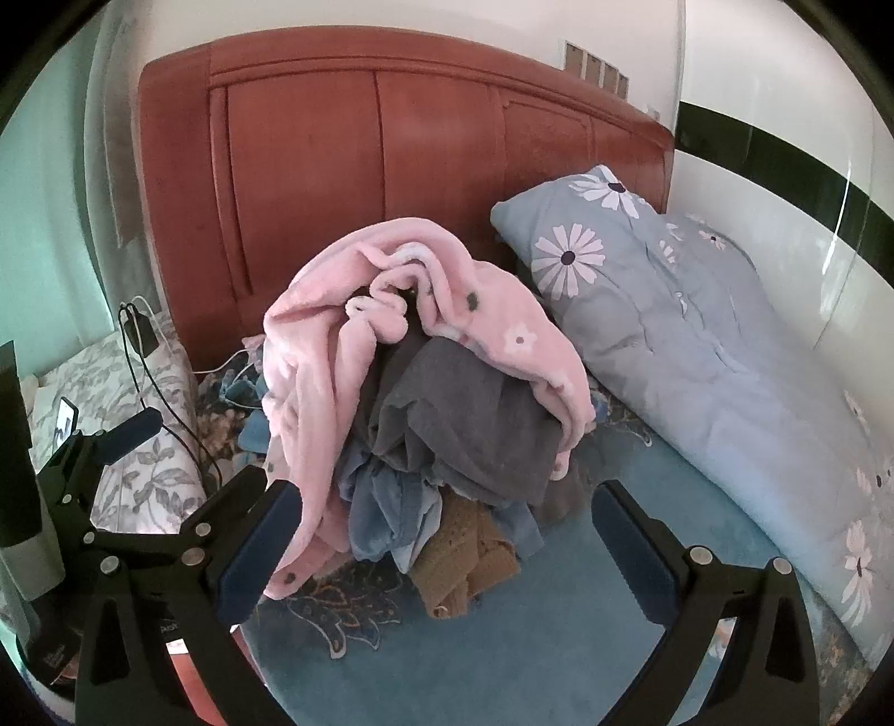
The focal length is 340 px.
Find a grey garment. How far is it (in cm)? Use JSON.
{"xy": [445, 414], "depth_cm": 25.1}
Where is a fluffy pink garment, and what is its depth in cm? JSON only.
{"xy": [324, 334], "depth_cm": 26.0}
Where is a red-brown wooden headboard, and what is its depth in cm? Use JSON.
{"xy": [277, 142], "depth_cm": 40.1}
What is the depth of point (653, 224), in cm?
64.3
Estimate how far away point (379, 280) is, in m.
0.259
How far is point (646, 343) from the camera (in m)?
0.568
